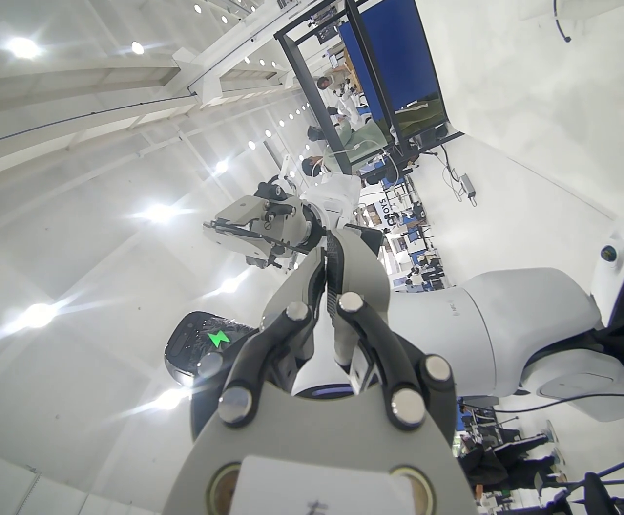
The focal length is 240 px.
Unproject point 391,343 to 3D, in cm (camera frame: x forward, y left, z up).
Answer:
(7.5, -2.6, -2.8)

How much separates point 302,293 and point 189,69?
244.97 inches

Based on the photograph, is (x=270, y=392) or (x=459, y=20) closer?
(x=270, y=392)

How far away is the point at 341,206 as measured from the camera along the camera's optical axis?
351mm

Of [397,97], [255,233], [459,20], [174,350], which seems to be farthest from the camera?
[397,97]

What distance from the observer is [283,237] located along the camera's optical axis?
25.1 centimetres

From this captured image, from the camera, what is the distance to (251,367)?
0.231 feet

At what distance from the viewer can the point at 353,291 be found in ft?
0.326

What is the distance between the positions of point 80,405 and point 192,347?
402.6 cm

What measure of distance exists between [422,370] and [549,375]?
52.3 cm

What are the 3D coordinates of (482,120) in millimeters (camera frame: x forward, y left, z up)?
(422, -336, 268)

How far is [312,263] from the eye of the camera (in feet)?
0.383

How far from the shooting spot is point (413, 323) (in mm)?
458

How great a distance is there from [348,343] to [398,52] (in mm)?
1931

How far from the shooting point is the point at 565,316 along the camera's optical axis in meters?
0.363

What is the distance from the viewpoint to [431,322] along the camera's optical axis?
1.464 ft

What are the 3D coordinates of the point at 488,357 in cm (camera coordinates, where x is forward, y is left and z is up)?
(40.0, -31.6, -17.8)

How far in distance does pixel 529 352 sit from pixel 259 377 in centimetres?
51.4

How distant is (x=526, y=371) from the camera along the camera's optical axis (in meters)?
0.401

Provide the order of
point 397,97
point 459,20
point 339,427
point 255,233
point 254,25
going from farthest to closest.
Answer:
point 254,25, point 397,97, point 459,20, point 255,233, point 339,427

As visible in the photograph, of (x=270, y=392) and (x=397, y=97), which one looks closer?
(x=270, y=392)

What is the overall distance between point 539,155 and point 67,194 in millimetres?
4645
